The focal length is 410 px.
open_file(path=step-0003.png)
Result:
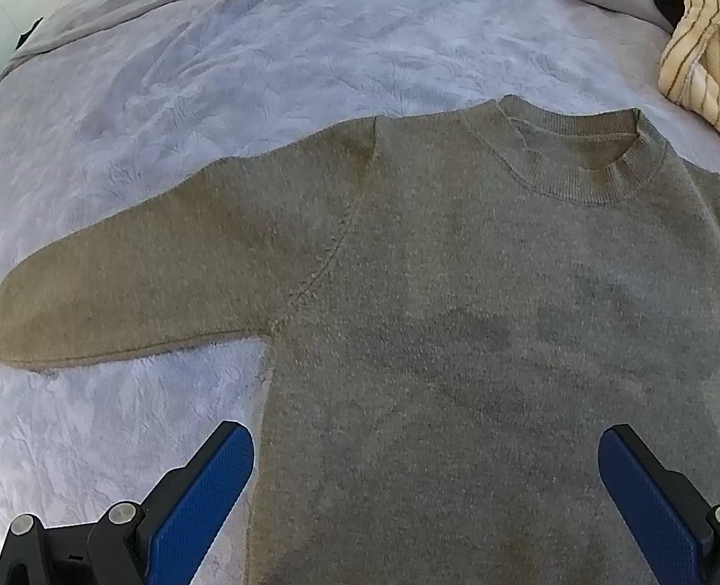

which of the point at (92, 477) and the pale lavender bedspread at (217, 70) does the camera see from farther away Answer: The pale lavender bedspread at (217, 70).
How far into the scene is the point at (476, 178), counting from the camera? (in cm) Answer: 29.2 centimeters.
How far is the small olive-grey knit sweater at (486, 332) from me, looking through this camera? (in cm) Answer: 23.8 centimeters.
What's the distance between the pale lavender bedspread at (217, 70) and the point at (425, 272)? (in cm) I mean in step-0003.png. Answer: 33.1 centimeters.
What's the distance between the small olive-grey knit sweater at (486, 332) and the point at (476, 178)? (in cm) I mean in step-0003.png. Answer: 12.2 centimeters.
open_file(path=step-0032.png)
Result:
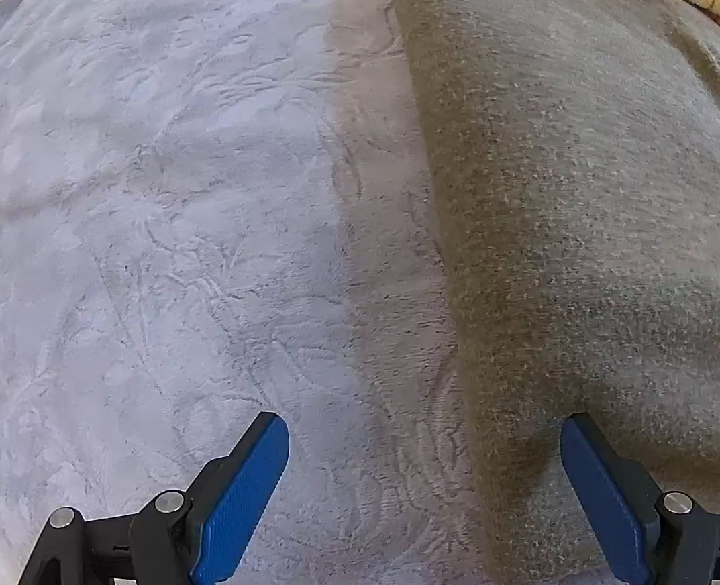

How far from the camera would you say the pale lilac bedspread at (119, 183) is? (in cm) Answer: 18.1 centimeters.
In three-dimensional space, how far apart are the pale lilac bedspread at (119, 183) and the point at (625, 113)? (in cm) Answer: 23.7 centimeters.
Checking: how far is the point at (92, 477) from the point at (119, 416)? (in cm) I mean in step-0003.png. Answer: 5.3 centimeters.
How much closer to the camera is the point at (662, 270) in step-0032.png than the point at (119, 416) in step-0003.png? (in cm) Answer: 14.6 centimeters.
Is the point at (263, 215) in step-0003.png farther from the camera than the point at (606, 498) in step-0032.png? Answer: Yes.
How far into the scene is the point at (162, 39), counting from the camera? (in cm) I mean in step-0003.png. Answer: 43.8 centimeters.
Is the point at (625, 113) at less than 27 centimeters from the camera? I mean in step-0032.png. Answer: Yes.
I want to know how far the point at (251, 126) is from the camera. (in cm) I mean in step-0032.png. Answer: 18.3 centimeters.
